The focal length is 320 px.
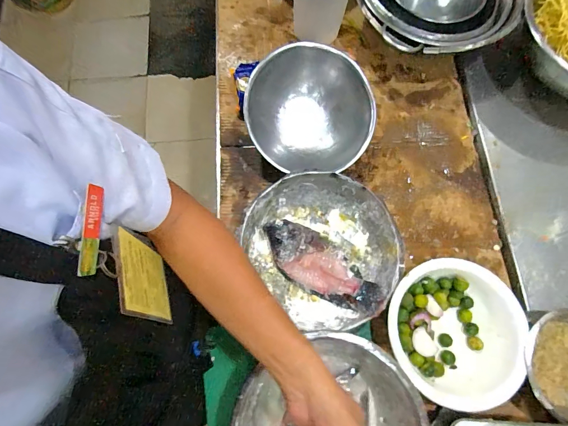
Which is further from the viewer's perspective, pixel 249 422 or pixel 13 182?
pixel 249 422

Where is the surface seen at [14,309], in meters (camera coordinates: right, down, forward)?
(-0.173, 0.062, 0.208)

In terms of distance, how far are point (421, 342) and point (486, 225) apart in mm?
286

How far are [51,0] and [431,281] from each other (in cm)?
233.9

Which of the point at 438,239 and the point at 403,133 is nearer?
the point at 438,239

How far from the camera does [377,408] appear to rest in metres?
0.544

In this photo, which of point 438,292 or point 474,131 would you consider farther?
point 474,131

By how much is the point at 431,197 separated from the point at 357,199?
0.176m

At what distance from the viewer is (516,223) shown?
66.1 cm

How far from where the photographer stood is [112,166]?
28.4 cm

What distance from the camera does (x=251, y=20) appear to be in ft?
2.589

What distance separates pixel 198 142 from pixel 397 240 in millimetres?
1236

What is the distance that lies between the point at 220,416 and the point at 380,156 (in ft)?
1.923

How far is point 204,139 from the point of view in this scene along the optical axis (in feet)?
5.138

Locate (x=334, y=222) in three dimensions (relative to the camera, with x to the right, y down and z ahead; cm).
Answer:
(10.2, 1.9, 65.1)

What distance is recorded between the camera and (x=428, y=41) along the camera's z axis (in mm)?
656

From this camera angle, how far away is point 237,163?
2.238 ft

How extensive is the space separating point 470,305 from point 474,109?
0.439m

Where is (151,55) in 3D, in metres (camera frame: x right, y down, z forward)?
(-0.784, -0.930, 1.921)

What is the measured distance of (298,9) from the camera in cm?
75.8

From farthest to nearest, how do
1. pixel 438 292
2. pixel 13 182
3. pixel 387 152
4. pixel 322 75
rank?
pixel 387 152
pixel 322 75
pixel 438 292
pixel 13 182

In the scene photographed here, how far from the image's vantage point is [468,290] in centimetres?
59.6

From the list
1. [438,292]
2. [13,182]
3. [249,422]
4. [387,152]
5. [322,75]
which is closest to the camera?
[13,182]
